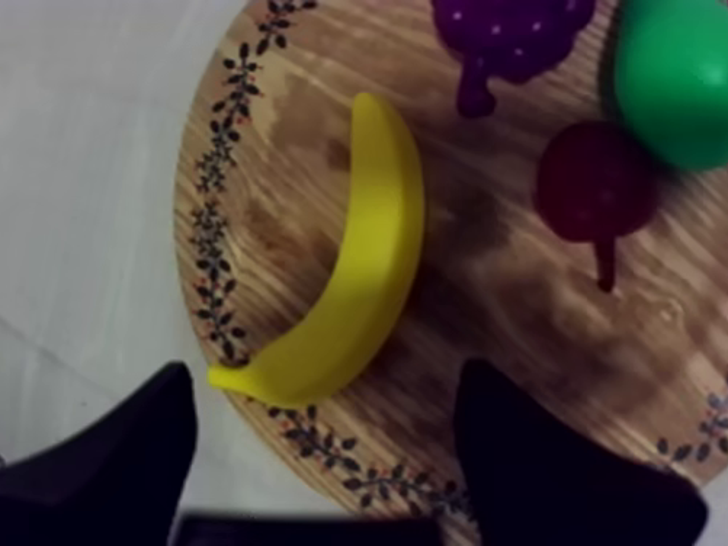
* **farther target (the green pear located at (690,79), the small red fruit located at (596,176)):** The small red fruit.
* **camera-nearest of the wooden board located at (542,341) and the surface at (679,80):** The surface at (679,80).
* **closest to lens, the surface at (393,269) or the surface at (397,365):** The surface at (393,269).
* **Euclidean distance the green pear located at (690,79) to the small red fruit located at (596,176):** 5 centimetres.
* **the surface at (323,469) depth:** 25 centimetres.
